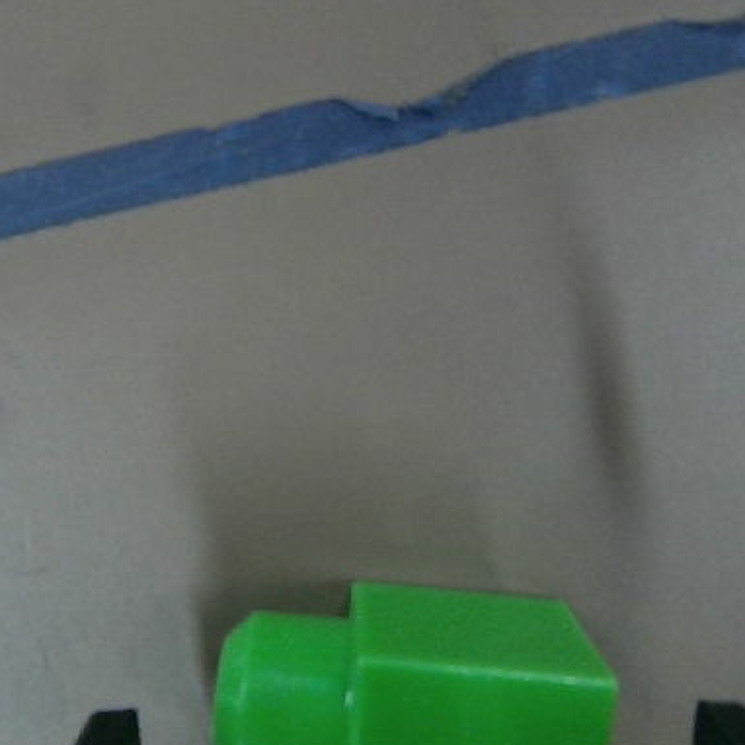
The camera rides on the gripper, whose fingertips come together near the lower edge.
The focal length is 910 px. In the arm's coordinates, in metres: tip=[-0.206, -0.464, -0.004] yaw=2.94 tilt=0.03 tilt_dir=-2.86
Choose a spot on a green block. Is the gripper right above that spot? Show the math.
Green block: at (430, 730)
Where the gripper would land: (412, 726)
Error right in the image ≈ 0.000 m
Error up in the image ≈ 0.013 m
Image right, in the arm's axes = (cos(yaw), sin(yaw)) = (cos(2.94), sin(2.94)) = (-0.980, 0.200)
Image up, in the arm's axes = (-sin(yaw), cos(yaw)) = (-0.200, -0.980)
Move = error right × image right + error up × image up = 0.000 × (-0.980, 0.200) + 0.013 × (-0.200, -0.980) = (-0.003, -0.013) m
Target = tip + move = (-0.206, -0.464) + (-0.003, -0.013) = (-0.209, -0.477) m
Distance to move = √((-0.003)² + (-0.013)²) = 0.013 m
Lined up (within 0.02 m)? 0.013 < 0.02, so yes
